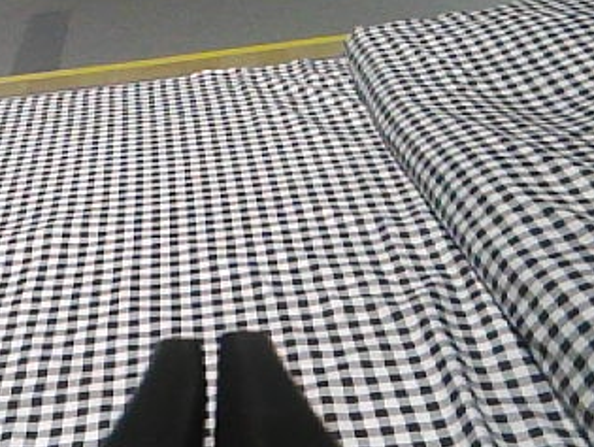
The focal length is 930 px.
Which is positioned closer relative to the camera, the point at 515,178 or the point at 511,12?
the point at 515,178

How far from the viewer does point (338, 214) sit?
106.0cm

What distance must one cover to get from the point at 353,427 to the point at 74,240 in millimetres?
437

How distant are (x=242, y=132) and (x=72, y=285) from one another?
15.48 inches

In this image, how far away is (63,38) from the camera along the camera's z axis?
3.298 metres

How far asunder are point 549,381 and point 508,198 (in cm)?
20.6

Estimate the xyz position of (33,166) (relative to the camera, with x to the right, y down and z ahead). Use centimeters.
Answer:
(-35.8, -7.6, 124.0)

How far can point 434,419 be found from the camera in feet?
2.521

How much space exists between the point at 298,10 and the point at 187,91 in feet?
6.554

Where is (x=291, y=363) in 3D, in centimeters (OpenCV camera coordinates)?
(-0.6, 12.4, 84.2)

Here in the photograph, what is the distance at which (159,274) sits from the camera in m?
0.982

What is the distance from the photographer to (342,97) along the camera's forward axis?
1356 mm

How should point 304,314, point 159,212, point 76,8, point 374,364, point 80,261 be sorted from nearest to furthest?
point 374,364 < point 304,314 < point 80,261 < point 159,212 < point 76,8

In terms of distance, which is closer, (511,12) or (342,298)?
(342,298)

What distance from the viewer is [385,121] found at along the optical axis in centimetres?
121.7

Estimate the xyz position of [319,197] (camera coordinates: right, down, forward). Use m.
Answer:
(0.026, -0.031, 1.100)

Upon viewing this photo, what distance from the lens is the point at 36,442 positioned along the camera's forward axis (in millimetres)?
775

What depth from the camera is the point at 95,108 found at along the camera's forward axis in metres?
1.405

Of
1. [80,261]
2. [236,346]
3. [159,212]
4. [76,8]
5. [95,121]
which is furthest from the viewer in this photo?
[76,8]

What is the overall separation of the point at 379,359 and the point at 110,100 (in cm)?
75.5

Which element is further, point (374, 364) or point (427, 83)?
point (427, 83)

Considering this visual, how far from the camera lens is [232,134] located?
127.4cm

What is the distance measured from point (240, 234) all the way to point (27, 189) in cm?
31.9
